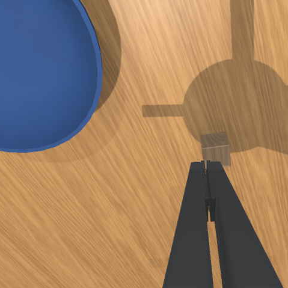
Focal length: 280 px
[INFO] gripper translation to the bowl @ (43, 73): 117 millimeters left, 28 millimeters up, 88 millimeters forward
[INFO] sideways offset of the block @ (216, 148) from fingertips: 15 millimeters right
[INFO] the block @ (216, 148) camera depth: 230 millimeters
